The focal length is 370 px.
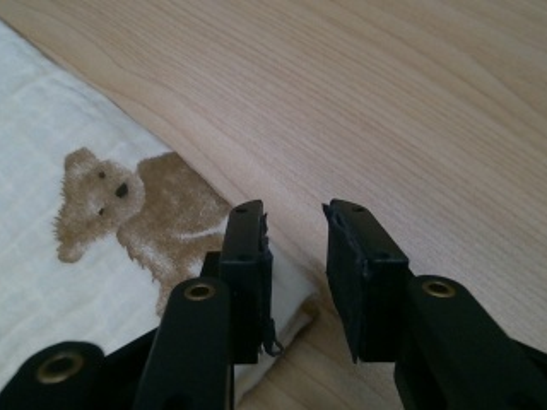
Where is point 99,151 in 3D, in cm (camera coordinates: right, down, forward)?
(-6.5, -2.0, 13.7)

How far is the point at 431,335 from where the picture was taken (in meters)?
0.057

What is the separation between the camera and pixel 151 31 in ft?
0.569

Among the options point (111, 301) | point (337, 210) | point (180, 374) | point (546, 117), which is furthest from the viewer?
point (546, 117)

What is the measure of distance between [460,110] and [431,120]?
0.013m

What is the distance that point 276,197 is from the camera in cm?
13.3

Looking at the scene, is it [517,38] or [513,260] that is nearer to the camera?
[513,260]

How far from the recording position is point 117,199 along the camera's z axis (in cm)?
12.7

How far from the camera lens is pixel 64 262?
0.411 ft

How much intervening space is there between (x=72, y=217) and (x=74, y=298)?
0.092ft

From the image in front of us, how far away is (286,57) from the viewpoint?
0.162 m

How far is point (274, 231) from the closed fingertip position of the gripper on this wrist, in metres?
0.016

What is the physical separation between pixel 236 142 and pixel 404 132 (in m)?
0.064

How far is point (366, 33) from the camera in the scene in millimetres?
166

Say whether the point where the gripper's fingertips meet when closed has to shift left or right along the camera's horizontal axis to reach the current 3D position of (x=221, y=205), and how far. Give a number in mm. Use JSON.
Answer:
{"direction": "left", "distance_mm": 24}

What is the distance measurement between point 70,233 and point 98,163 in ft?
0.088

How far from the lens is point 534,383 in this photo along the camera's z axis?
0.156 ft

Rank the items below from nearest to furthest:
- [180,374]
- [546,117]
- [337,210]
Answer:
[180,374] < [337,210] < [546,117]

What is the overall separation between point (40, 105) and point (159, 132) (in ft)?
0.174

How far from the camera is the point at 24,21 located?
0.181 metres

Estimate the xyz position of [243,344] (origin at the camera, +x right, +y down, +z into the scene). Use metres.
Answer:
(-0.006, 0.027, 0.073)

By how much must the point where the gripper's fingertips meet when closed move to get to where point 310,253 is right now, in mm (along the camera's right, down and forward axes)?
(6, 10, 11)

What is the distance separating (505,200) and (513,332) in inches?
1.74

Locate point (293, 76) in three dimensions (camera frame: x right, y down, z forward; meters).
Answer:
(0.008, -0.055, 0.157)

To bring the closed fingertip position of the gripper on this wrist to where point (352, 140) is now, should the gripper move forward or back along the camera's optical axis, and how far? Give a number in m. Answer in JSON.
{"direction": "forward", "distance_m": 0.030}

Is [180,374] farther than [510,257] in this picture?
No

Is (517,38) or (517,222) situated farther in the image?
(517,38)
